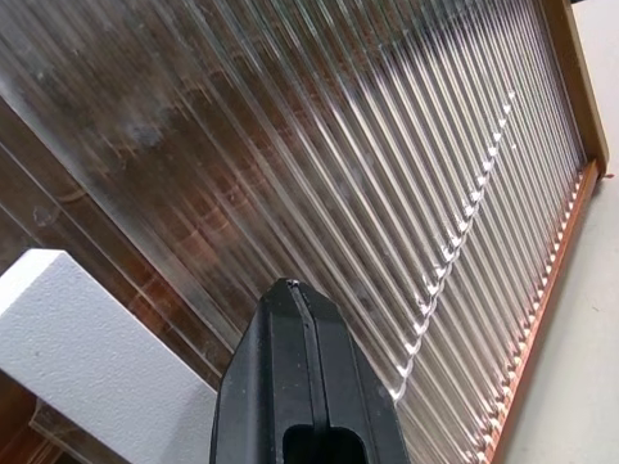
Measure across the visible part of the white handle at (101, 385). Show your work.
Actual size ≈ 1.7 cm
Edges: (71, 419), (150, 331)
Size in pixels = √((150 − 71)² + (419 − 331)²) = 118 px
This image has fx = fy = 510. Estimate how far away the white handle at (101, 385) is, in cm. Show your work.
Distance = focal length × actual size / size in pixels = 510 × 1.7 / 118 = 7.3 cm
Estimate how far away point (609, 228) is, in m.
0.257
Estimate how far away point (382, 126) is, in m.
0.147
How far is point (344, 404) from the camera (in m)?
0.073
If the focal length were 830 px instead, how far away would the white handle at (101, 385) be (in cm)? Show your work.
Distance = focal length × actual size / size in pixels = 830 × 1.7 / 118 = 12.0 cm
